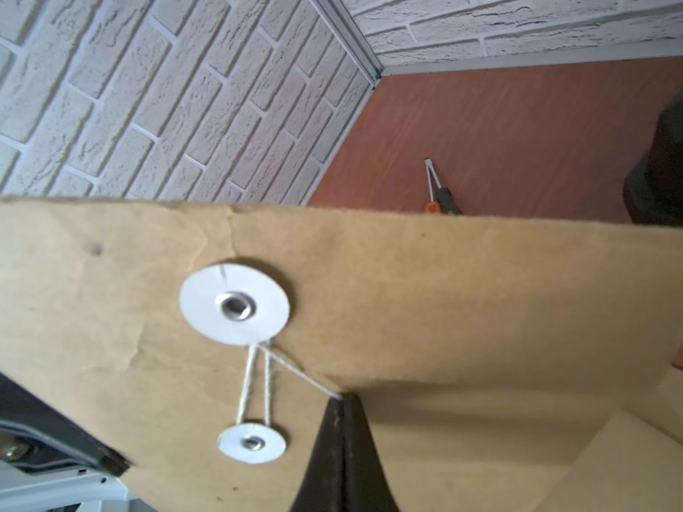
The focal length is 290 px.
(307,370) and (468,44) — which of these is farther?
(468,44)

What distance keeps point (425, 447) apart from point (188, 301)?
9.3cm

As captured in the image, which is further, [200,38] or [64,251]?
[200,38]

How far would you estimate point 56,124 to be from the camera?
0.44 metres

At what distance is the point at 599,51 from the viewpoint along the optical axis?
0.34 m

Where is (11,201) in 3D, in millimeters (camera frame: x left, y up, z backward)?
(71, 11, -63)

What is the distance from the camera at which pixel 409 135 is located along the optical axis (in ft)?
1.65

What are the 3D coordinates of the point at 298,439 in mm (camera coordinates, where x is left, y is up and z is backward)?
(16, -63, -107)

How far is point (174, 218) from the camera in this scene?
6.2 centimetres

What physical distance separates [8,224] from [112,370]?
0.05 m

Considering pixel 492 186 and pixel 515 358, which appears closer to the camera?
pixel 515 358

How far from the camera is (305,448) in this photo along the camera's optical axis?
11.0cm

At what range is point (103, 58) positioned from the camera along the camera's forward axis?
1.453ft

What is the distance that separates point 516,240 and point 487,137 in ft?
1.34

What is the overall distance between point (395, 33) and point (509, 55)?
0.23 meters

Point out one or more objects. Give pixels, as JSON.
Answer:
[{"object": "white string", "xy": [304, 376]}]

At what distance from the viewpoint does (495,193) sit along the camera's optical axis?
36.0cm

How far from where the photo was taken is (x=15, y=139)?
42.7 centimetres
